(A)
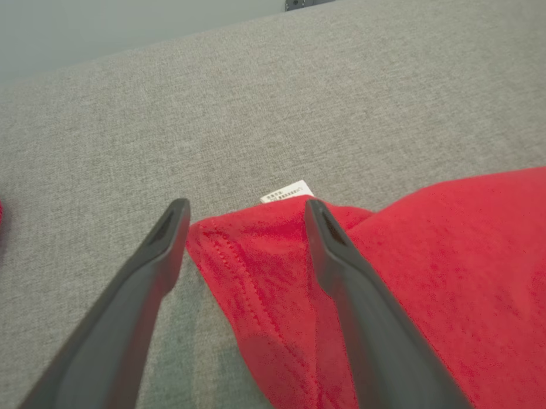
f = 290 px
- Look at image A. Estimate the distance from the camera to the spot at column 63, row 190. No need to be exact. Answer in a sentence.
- The spot at column 63, row 190 sits 13 cm from the camera.
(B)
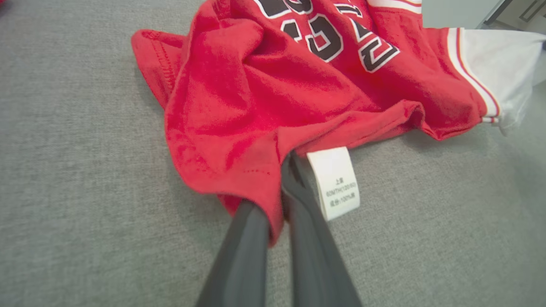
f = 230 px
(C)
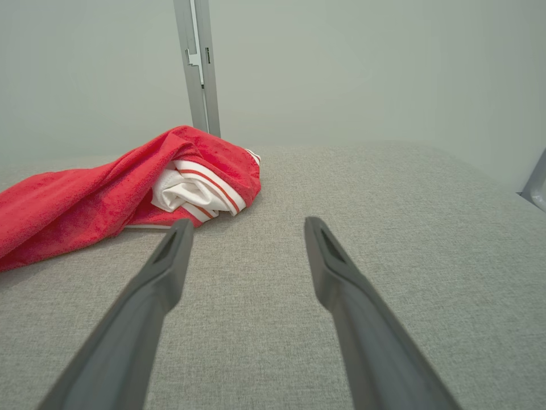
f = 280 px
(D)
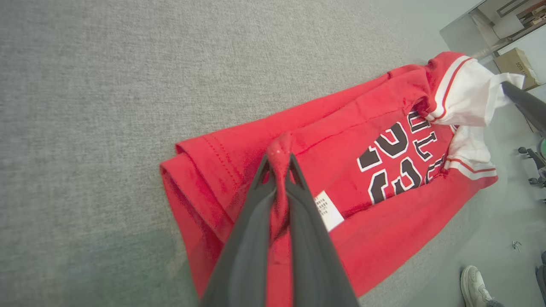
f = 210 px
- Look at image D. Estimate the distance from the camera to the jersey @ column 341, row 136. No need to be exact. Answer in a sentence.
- The camera is separated from the jersey @ column 341, row 136 by 16 cm.
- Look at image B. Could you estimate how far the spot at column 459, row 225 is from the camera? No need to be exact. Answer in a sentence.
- Looking through the camera, the spot at column 459, row 225 is about 16 cm away.
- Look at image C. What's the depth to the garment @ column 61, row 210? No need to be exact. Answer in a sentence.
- The depth at the garment @ column 61, row 210 is 23 cm.
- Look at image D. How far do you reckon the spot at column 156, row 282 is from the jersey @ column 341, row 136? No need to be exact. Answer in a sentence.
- The real-world distance between the spot at column 156, row 282 and the jersey @ column 341, row 136 is approximately 15 cm.
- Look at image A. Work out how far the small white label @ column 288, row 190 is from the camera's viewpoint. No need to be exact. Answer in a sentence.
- The small white label @ column 288, row 190 is at a depth of 14 cm.
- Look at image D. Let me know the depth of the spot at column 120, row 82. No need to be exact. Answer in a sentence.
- The distance from the camera to the spot at column 120, row 82 is 11 cm.
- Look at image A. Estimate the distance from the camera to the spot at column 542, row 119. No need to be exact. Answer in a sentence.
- The distance between the lens and the spot at column 542, row 119 is 15 cm.
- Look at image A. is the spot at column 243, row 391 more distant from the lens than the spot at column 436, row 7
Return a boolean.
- false
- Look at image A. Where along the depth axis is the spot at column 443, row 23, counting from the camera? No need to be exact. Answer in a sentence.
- The spot at column 443, row 23 is at a depth of 19 cm.
